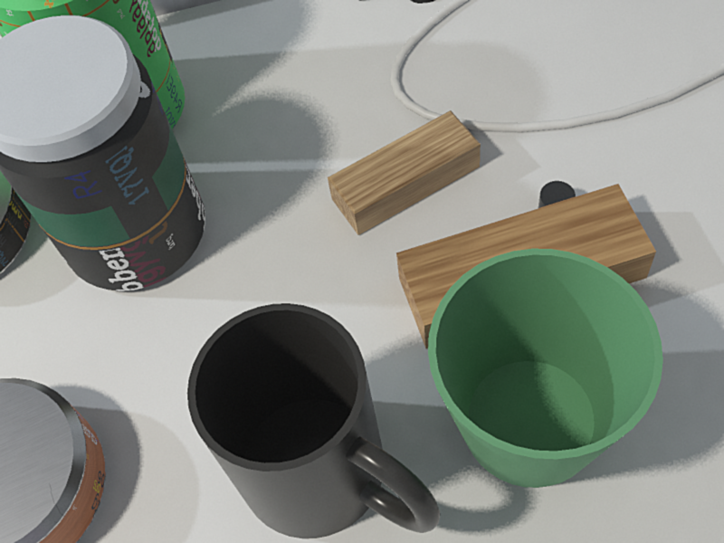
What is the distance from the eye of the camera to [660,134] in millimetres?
504

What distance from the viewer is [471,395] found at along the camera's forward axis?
1.425ft

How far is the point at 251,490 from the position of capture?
361 mm

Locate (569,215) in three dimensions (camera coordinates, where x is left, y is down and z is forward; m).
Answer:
(-0.100, -0.027, 0.454)

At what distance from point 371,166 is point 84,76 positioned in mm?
153

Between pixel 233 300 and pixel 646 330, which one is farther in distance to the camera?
pixel 233 300

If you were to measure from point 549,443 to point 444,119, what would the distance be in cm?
17.7

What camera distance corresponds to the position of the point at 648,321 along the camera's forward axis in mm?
364

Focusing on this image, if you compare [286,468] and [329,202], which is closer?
[286,468]

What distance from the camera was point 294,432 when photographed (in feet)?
1.427

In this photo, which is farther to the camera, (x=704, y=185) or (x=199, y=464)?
(x=704, y=185)

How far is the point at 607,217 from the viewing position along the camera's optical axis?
45.2 centimetres

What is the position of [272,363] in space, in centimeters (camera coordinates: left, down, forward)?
(3.8, 3.9, 40.2)

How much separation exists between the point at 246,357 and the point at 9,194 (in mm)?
182

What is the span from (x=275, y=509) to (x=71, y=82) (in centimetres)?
19.4

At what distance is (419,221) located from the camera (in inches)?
19.31

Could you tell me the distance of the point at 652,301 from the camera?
0.456 meters
